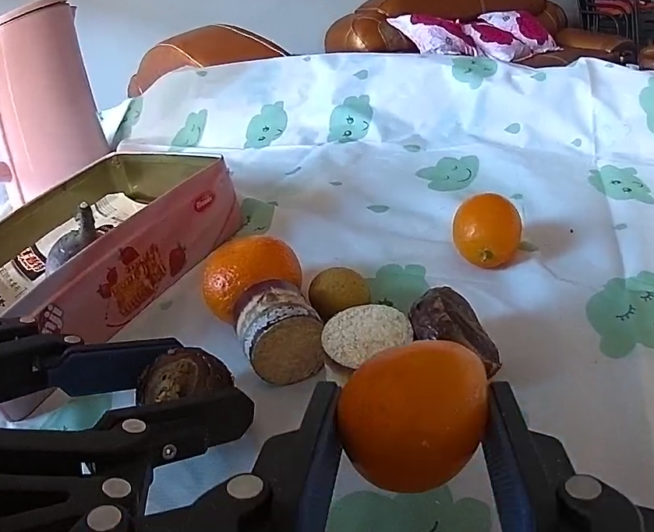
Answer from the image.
58 centimetres: is the point at (436, 268) farther than that from the camera? Return a boolean. false
Find the distance between the orange at pixel (413, 416) and the camera. Give it in centimetres. 9.6 centimetres
distance camera the point at (507, 225)
Give it in centimetres. 21.9 centimetres
The point at (11, 229) is how far from the camera (centimetres)? 30.3 centimetres
For this image, determine the depth of the pink kettle at pixel (30, 94). Give it in centimetres. 41.3 centimetres
How far apart are the orange at pixel (413, 416) and the pink kettle at pixel (30, 94) in real space, point to point (centimetres)? 51.0 centimetres
Check: the point at (638, 51) nearer than 100 centimetres to camera? Return a boolean. false
